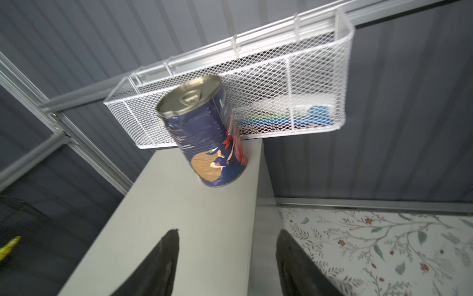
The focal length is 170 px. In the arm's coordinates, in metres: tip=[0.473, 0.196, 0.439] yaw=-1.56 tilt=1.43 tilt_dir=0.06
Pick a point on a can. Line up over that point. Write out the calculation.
Can: pixel (194, 110)
Spot straight below the gripper: (252, 283)
Gap right in the picture: about -0.016 m
Gap up in the picture: about 0.090 m
Picture right, in the arm's axes = (cos(yaw), sin(yaw)) = (cos(-1.56), sin(-1.56)) = (0.011, -1.000)
Picture up, in the arm's axes = (-sin(yaw), cos(yaw)) = (1.000, 0.011)
Move = gap right * picture right + gap up * picture up = -0.016 * (0.011, -1.000) + 0.090 * (1.000, 0.011) = (0.090, 0.017) m
New position = tip + move = (0.473, 0.196) + (0.090, 0.017) = (0.563, 0.213) m
Length of the move = sqrt(0.090^2 + 0.017^2) = 0.092 m
Already lined up (within 0.02 m)? 0.092 >= 0.02, so no
